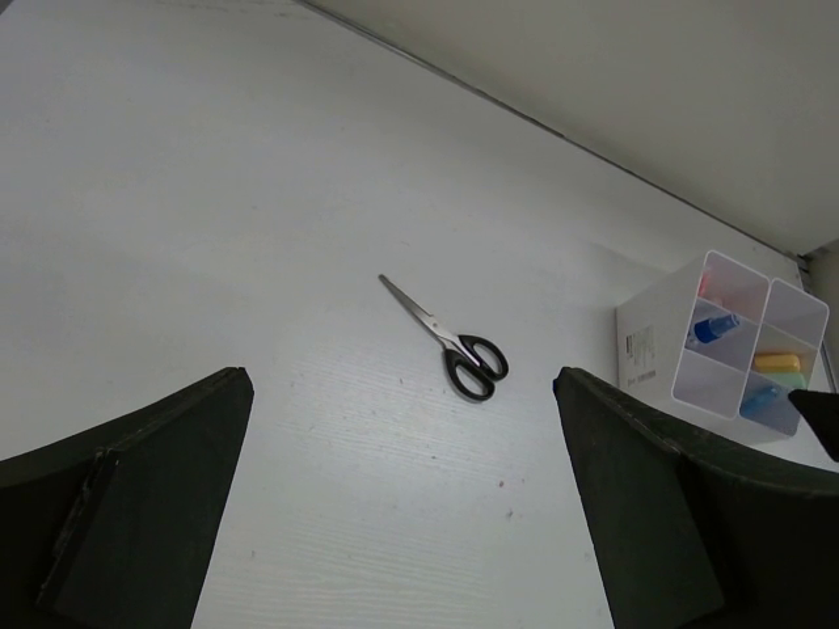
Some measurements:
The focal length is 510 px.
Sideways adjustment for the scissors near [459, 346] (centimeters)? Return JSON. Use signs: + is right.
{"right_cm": 4.2}
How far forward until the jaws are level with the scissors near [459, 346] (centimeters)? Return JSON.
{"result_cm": 21.4}
